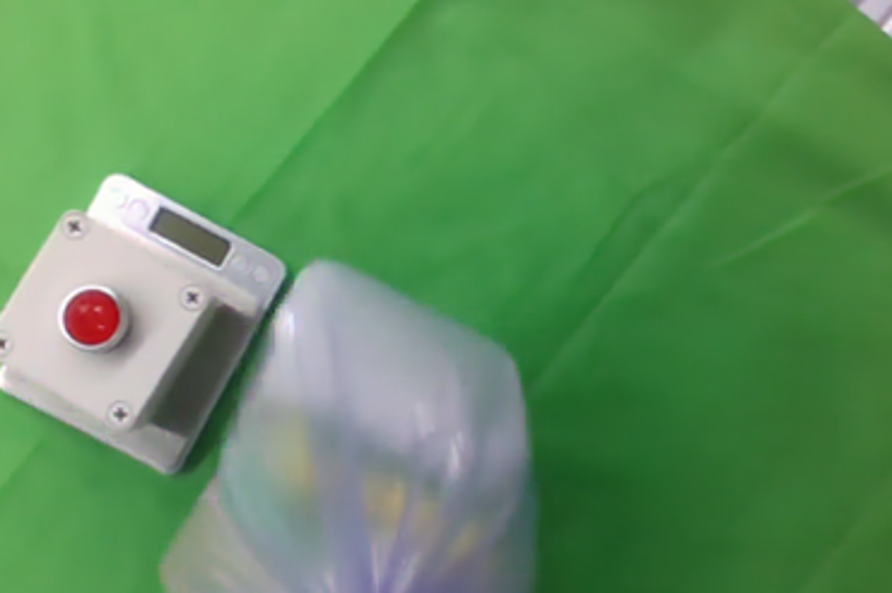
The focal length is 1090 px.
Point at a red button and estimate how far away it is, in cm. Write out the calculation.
Position in the image: (92, 309)
Edges: (63, 318), (124, 318)
Apparent span = 124 - 63 = 61 px
Physical span ~ 2.5 cm
Depth = focal length * physical span / apparent span = 1090 * 2.5 / 61 = 44.7 cm
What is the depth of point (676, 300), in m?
0.582
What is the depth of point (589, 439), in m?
0.580
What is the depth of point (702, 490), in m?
0.581
